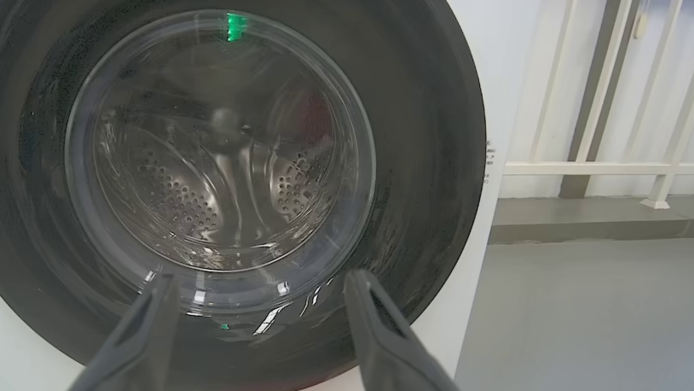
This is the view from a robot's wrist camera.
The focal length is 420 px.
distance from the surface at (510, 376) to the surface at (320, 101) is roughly 683mm
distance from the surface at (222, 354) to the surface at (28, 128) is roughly 277mm
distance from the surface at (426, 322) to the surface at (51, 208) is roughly 415mm
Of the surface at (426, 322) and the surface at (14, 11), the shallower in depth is the surface at (14, 11).
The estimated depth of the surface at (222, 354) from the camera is 408mm.
